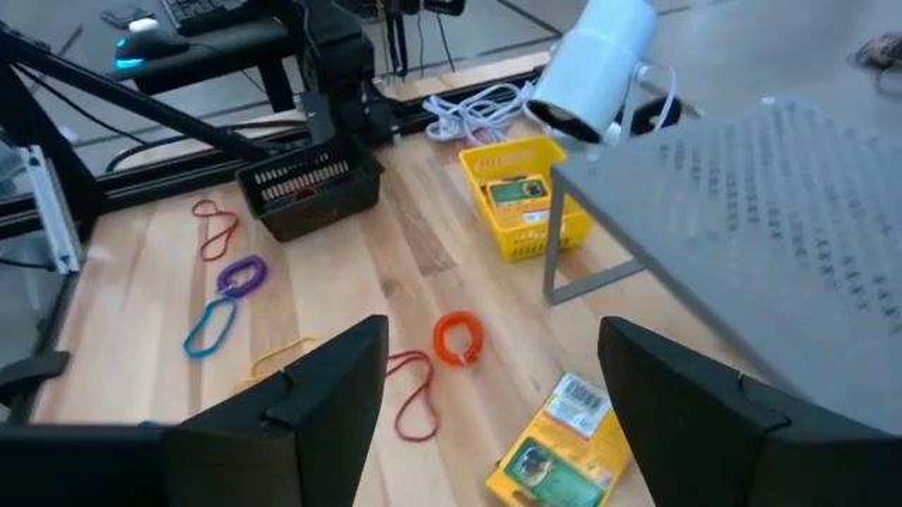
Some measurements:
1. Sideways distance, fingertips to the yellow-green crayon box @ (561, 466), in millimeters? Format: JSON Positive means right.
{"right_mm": 66}
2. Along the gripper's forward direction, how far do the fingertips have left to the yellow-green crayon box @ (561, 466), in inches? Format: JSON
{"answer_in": 6.0}
